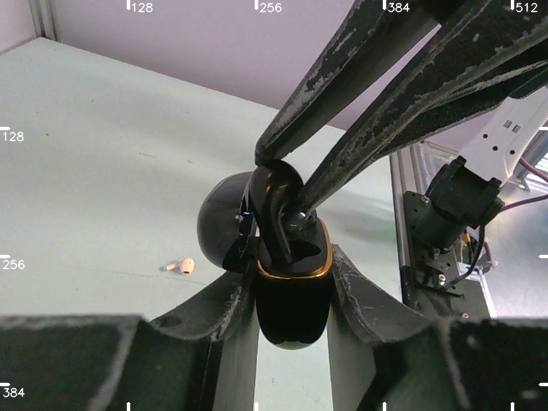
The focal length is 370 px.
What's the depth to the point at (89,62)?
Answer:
about 703 millimeters
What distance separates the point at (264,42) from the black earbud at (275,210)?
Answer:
about 685 millimeters
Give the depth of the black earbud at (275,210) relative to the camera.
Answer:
about 96 millimeters
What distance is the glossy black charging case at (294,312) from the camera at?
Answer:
about 101 millimeters
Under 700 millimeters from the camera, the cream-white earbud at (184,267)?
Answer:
yes
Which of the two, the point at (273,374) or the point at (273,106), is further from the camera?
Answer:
the point at (273,106)
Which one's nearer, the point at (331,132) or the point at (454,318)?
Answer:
the point at (454,318)
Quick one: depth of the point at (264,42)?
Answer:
about 705 millimeters
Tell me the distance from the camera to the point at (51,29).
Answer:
about 761 millimeters
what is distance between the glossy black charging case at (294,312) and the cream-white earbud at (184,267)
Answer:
about 343 millimeters
